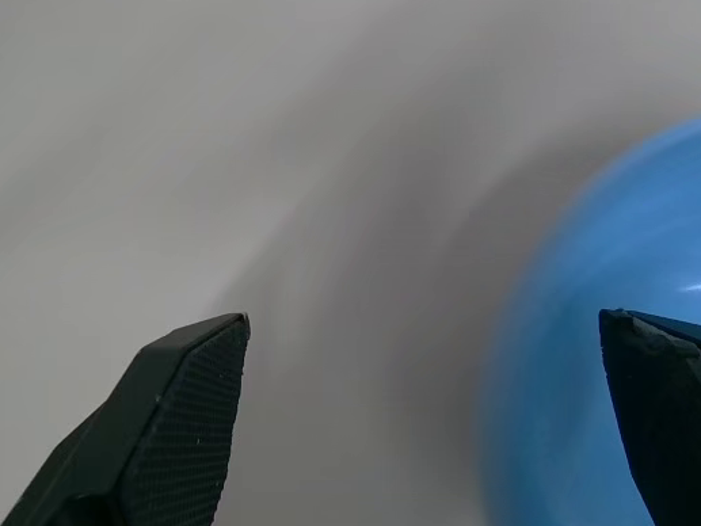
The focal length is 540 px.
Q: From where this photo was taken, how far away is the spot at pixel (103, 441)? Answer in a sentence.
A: It's about 2.5 in away.
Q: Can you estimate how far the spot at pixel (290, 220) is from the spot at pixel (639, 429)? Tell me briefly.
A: 4.1 in or so.
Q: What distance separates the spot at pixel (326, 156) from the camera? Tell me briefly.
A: Around 6.4 in.
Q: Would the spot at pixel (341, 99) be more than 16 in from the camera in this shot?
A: no
